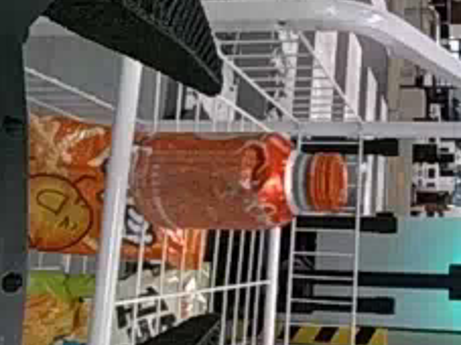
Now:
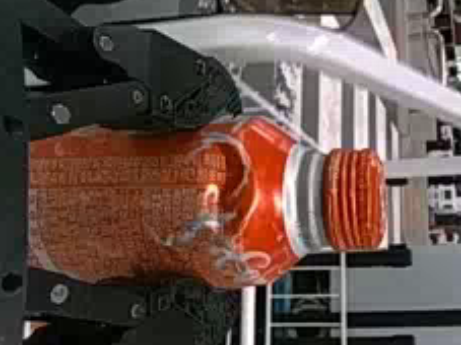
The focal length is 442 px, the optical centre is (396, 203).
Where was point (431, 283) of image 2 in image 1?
[412, 252]
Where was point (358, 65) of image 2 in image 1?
[407, 41]
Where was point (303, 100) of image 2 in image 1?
[298, 66]
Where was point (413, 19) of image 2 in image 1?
out of view
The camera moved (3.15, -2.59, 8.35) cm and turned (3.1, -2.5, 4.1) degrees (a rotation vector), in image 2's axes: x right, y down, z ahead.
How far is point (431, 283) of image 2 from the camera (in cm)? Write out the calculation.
Match in image 1: (412, 252)
Lens distortion: small
With the camera's turn undone = (412, 252) rotated by (-3.1, 2.5, -4.1) degrees = (436, 275)
Disparity in y = 275 - 283 = -8 px, too small to triangulate
Depth by eye ≈ 213.6 cm
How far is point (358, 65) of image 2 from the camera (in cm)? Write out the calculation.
Match in image 1: (407, 41)
Lens distortion: small
With the camera's turn undone = (407, 41) rotated by (-3.1, 2.5, -4.1) degrees = (415, 66)
Disparity in x = 415 - 358 = 57 px
Pixels from centre = 415 - 396 = 19 px
Depth = (focal length · move right - pixels from centre · move ahead) / disparity = (442 · 3.15 - 19 · 8.35) / 57 = (1392.3 - 158.65) / 57 = 1233.65 / 57 = 21.6 cm
